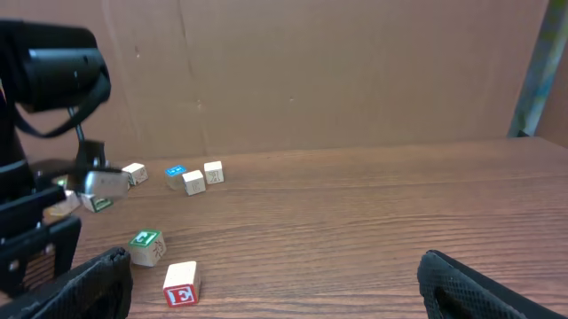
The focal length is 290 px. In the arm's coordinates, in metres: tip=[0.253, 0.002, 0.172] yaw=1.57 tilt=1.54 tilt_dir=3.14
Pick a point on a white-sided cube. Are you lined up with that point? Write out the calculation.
White-sided cube: at (146, 245)
Going straight down, the gripper lands: below the image
Offset right in the image ≈ -0.170 m
Offset up in the image ≈ 0.189 m
Image right, in the arm's axes = (cos(yaw), sin(yaw)) = (cos(1.57), sin(1.57)) = (0.001, 1.000)
Image up, in the arm's axes = (-sin(yaw), cos(yaw)) = (-1.000, 0.001)
Move = offset right × image right + offset up × image up = -0.170 × (0.001, 1.000) + 0.189 × (-1.000, 0.001) = (-0.189, -0.170) m
Target = tip + move = (0.253, 0.002) + (-0.189, -0.170) = (0.064, -0.168) m
Distance to move = √((-0.189)² + (-0.170)²) = 0.254 m
Lined up (within 0.02 m)? 0.254 ≥ 0.02, so no
